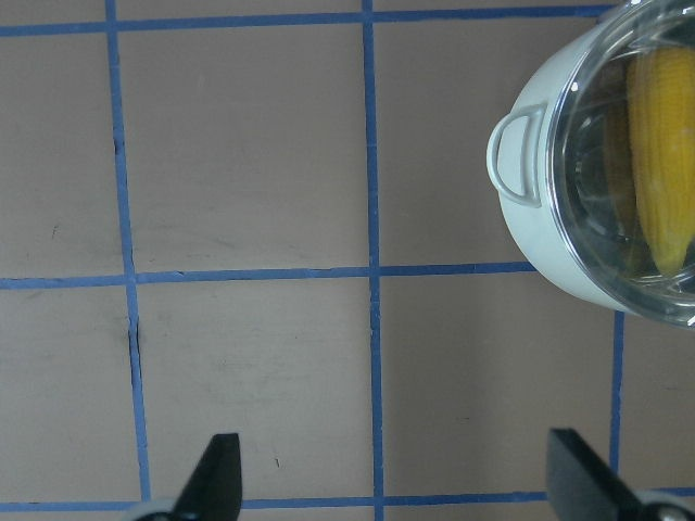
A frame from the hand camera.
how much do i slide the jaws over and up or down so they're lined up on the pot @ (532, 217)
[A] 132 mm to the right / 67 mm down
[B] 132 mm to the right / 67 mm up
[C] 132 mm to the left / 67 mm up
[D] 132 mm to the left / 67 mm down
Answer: [B] 132 mm to the right / 67 mm up
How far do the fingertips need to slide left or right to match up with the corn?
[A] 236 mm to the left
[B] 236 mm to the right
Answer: [B] 236 mm to the right
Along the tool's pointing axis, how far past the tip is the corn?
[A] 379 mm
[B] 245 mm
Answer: [B] 245 mm
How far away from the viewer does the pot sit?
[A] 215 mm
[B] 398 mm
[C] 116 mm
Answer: [B] 398 mm
